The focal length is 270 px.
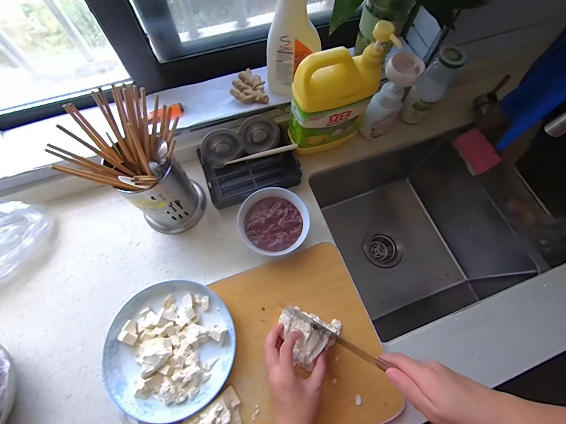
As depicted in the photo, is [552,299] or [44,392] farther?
[552,299]

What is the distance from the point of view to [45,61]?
564 millimetres

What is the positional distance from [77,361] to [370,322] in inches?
19.49

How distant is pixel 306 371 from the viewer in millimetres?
442

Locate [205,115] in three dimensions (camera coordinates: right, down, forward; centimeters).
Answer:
(-15.0, -18.6, 52.5)

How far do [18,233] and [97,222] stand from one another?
0.375ft

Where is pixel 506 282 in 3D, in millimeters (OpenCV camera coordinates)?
(509, 160, 617)

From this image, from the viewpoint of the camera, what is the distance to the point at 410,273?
74.2cm

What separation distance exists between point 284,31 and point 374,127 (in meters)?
0.26

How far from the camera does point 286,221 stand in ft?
1.62

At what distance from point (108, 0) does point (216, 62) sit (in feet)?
1.31

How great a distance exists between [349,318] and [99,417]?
424mm

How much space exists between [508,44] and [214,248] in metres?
0.83

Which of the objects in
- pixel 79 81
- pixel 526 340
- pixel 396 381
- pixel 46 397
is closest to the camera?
pixel 396 381

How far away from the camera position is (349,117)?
1.647 ft

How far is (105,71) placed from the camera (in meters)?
0.62

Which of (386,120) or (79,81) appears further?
(79,81)

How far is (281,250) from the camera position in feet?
1.60

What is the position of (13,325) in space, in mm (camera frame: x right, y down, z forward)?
(-456, 192, 460)

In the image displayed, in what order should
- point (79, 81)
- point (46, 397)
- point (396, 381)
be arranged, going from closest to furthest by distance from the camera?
1. point (396, 381)
2. point (46, 397)
3. point (79, 81)

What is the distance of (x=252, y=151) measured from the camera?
0.57m

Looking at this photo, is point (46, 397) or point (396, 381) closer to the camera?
point (396, 381)

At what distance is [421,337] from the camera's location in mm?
475
